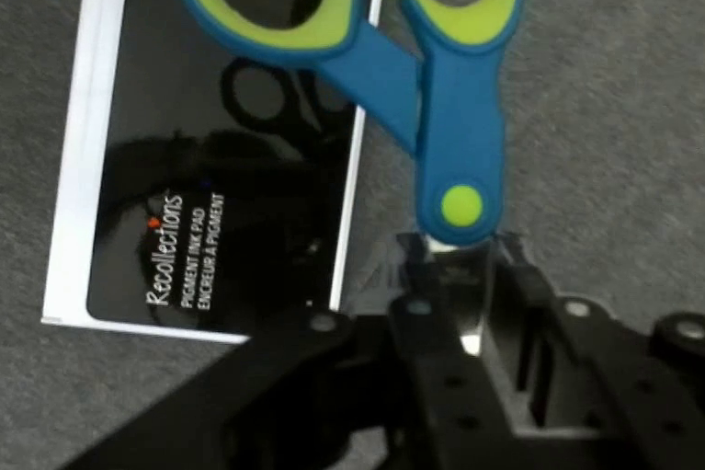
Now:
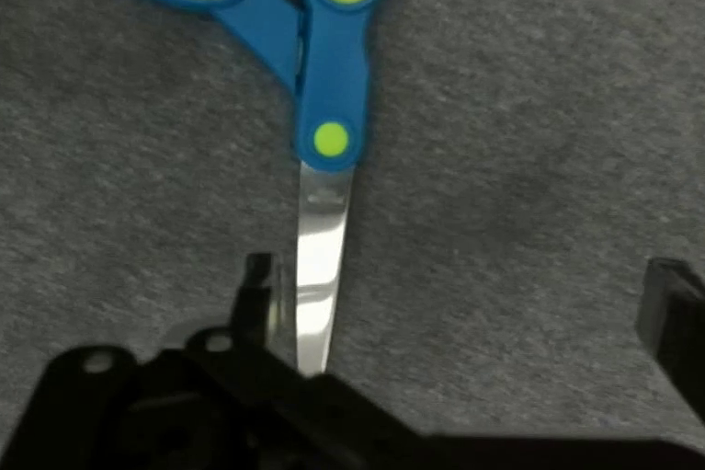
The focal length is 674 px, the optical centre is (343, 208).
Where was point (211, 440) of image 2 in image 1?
on the gripper
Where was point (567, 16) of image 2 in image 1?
out of view
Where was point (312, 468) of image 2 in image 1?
on the gripper
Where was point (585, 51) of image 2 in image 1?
out of view
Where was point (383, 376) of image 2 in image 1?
out of view
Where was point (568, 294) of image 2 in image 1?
out of view
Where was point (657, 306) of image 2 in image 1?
on the gripper
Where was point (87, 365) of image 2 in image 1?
on the gripper
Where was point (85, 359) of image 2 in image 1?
on the gripper
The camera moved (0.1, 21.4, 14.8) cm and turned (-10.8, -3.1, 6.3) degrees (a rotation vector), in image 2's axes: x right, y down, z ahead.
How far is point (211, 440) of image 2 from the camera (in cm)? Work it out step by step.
In image 1: it moves with the camera, so can't triangulate
Depth ≈ 11.5 cm
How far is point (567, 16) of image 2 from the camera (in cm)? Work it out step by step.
In image 1: out of view, so can't triangulate
Depth ≈ 20.3 cm
